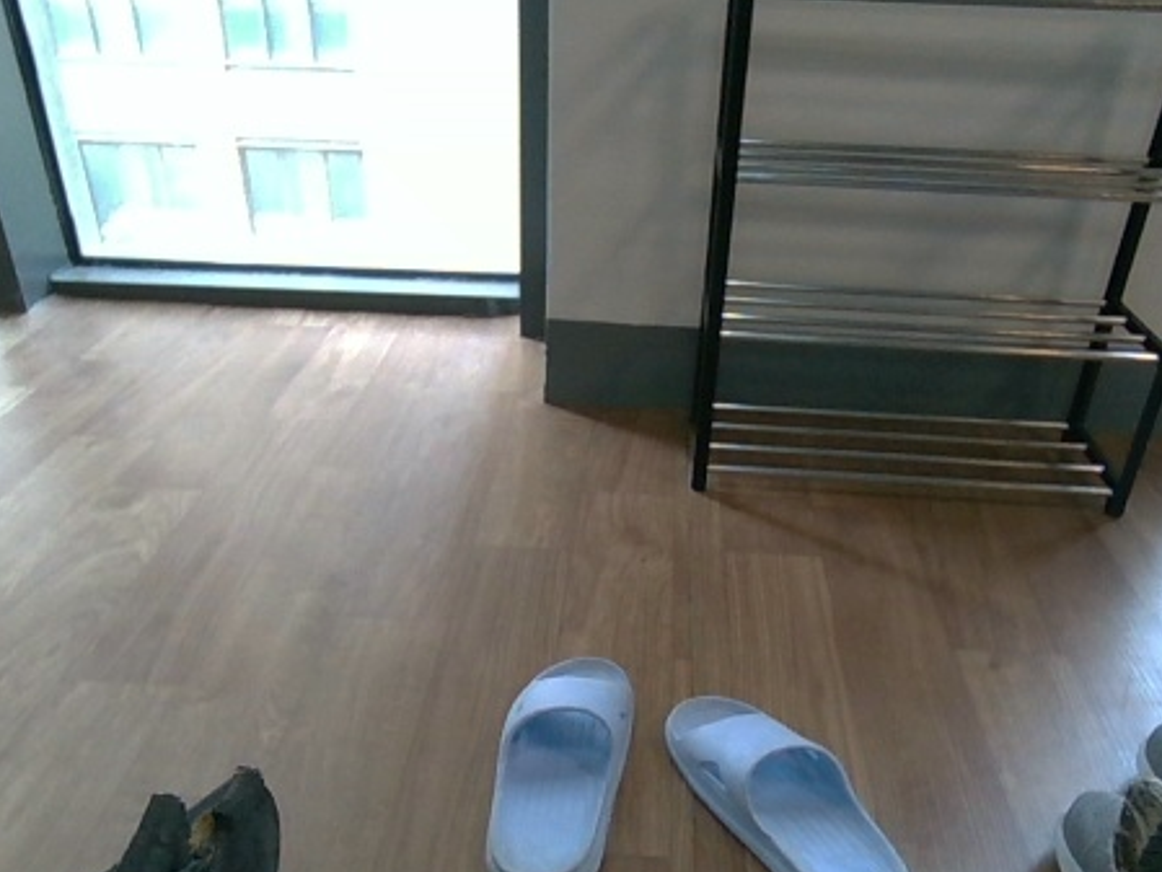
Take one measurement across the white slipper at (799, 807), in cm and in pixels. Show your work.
Real size ~ 9.0 cm
Edge pixels: (753, 851), (842, 767)
Apparent size = sqrt((842 - 753)**2 + (851 - 767)**2) = 122 px
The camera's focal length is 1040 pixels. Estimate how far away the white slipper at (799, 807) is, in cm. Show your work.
Depth = focal length * real size / apparent size = 1040 * 9.0 / 122 = 76.7 cm
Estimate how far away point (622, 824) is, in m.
0.750
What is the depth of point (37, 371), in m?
1.454
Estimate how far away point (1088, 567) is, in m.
1.037
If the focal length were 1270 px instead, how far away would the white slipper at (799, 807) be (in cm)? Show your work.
Depth = focal length * real size / apparent size = 1270 * 9.0 / 122 = 93.7 cm
